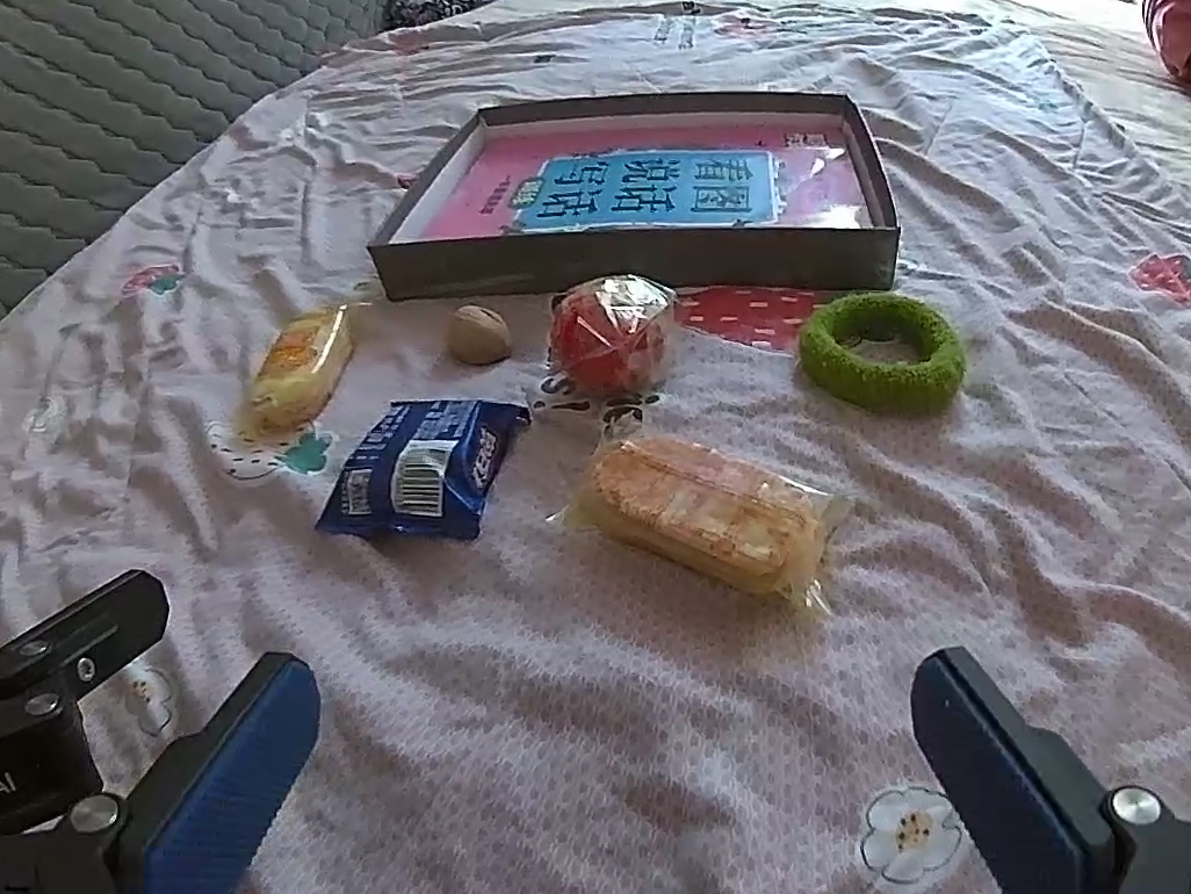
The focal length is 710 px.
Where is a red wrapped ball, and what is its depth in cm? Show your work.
Position in the image: (612, 337)
Edges: (549, 332), (667, 348)
Size in pixels = √((667 - 549)² + (348 - 332)²) = 119 px
Real size ≈ 5.1 cm
Distance = focal length · real size / size in pixels = 710 · 5.1 / 119 = 30.4 cm
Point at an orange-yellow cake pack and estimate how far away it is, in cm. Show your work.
Position in the image: (705, 516)
Edges: (588, 467), (824, 554)
Size in pixels = √((824 - 588)² + (554 - 467)²) = 252 px
Real size ≈ 8.7 cm
Distance = focal length · real size / size in pixels = 710 · 8.7 / 252 = 24.5 cm
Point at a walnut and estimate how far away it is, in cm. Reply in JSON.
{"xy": [476, 333], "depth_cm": 35.4}
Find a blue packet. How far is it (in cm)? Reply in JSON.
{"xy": [423, 466], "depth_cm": 26.8}
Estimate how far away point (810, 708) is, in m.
0.197
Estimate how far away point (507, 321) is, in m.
0.389
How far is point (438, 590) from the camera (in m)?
0.250
